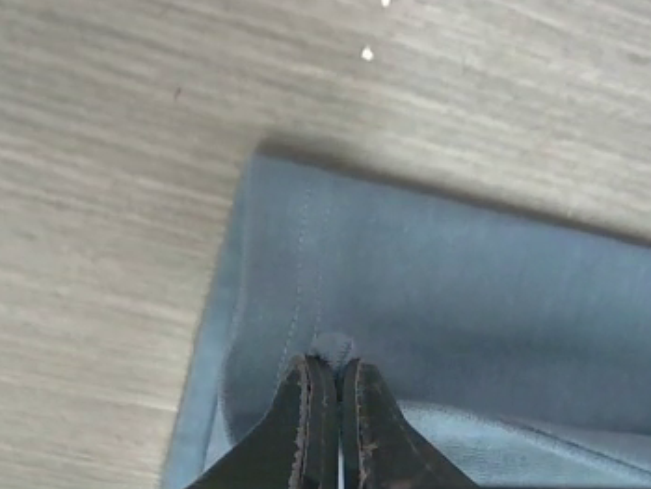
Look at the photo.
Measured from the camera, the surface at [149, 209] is 19.9cm away.
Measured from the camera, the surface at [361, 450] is 9.3cm away.
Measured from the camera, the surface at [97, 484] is 22.4cm away.
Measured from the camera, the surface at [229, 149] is 19.5cm away.
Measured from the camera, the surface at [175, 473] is 22.2cm away.
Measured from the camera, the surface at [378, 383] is 12.4cm away.
